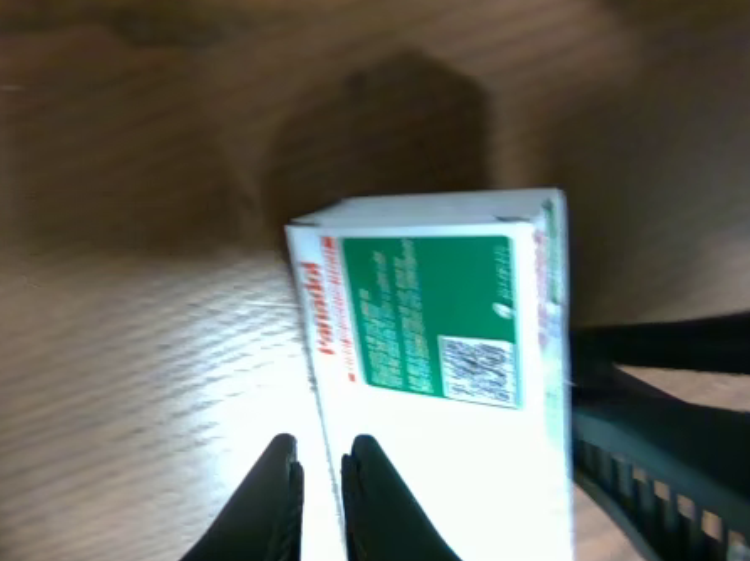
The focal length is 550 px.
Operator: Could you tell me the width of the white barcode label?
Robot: Approx. 0.6 in
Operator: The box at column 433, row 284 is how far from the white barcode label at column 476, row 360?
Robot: Approx. 0.7 in
